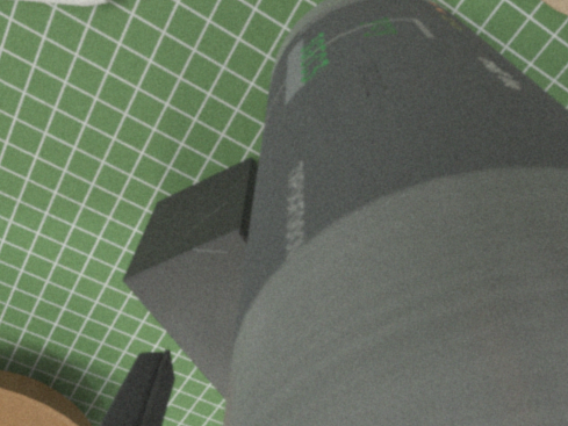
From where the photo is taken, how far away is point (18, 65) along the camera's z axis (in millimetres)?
175

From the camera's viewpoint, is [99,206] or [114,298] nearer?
[99,206]

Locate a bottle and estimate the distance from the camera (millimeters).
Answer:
(441, 276), 44 millimeters

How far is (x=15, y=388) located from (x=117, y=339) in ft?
0.14

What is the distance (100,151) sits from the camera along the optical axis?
0.624ft

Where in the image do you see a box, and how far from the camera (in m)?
[198, 266], 0.155 m

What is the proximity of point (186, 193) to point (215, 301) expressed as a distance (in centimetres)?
4.7

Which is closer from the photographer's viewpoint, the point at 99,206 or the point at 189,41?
the point at 189,41

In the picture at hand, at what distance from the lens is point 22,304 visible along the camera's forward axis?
0.745 feet

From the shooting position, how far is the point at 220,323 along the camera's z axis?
6.55 inches

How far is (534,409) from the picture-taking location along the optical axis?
3.5 cm

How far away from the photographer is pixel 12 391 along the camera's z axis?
0.21 m

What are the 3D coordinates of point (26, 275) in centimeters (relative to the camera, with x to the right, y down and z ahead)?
(-10.3, 2.5, 21.9)

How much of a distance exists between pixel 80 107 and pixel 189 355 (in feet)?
0.29

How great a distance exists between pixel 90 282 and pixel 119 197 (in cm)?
4.3

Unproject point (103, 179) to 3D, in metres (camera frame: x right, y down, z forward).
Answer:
(-0.064, -0.012, 0.196)

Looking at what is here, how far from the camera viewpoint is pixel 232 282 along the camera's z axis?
0.16 metres

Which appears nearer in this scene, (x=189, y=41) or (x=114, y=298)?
(x=189, y=41)

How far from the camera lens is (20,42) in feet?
0.56
